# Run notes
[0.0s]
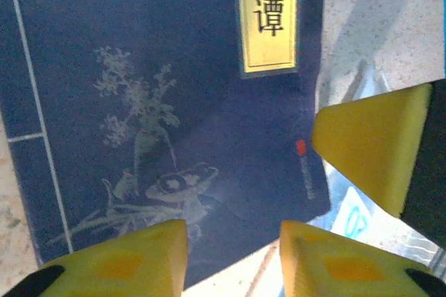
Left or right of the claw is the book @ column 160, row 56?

left

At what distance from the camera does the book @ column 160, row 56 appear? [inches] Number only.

4.2

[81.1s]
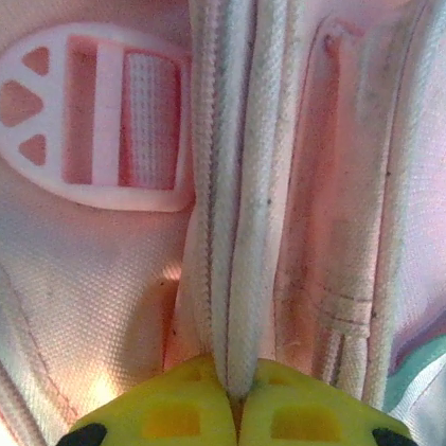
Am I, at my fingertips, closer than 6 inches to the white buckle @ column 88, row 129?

Yes

